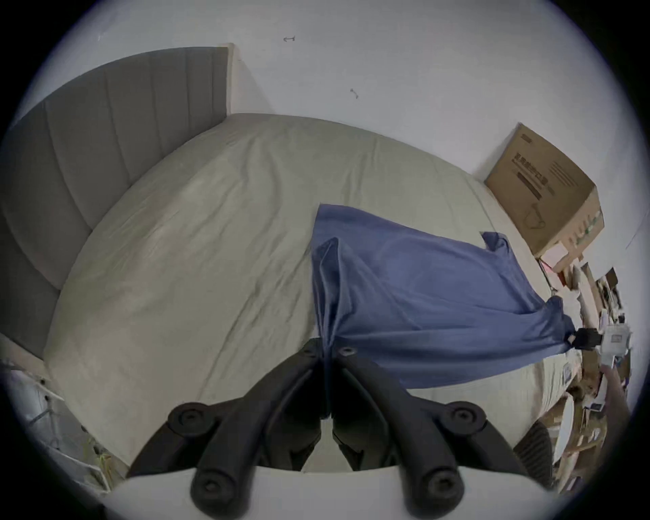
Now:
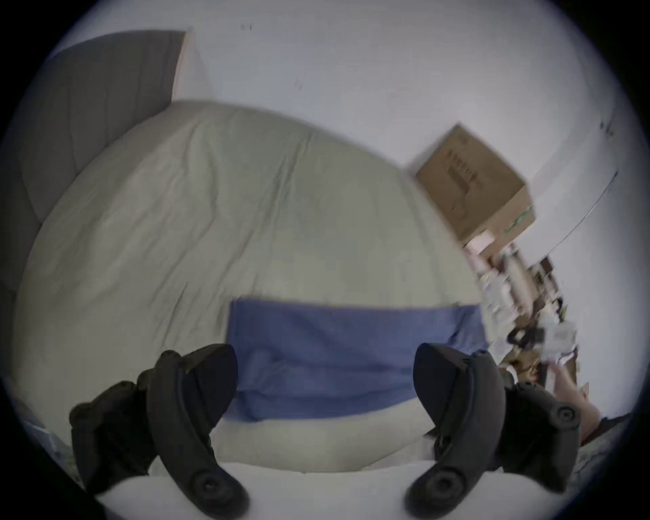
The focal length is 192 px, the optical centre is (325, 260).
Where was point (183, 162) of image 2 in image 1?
[243, 172]
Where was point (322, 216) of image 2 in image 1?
[397, 230]
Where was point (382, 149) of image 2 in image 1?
[448, 155]
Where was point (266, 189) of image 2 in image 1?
[335, 200]
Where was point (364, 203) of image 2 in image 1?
[439, 215]
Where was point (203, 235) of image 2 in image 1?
[266, 250]
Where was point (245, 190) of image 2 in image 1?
[312, 201]
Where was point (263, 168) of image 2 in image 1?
[330, 177]
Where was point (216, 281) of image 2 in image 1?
[278, 303]
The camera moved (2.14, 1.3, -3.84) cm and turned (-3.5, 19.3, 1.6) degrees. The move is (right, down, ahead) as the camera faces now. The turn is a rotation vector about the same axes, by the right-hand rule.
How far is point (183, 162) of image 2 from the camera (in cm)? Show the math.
In image 1: (243, 172)
Lens distortion: too large to triangulate
Estimated depth ≈ 31.5 cm
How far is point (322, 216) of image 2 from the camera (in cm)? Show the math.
In image 1: (397, 230)
Lens distortion: small
Corrected for the turn = (397, 230) rotated by (3.5, -19.3, -1.6) degrees = (329, 219)
Parallax in x = 329 - 322 = 7 px, too small to triangulate
Estimated depth ≈ 41.1 cm
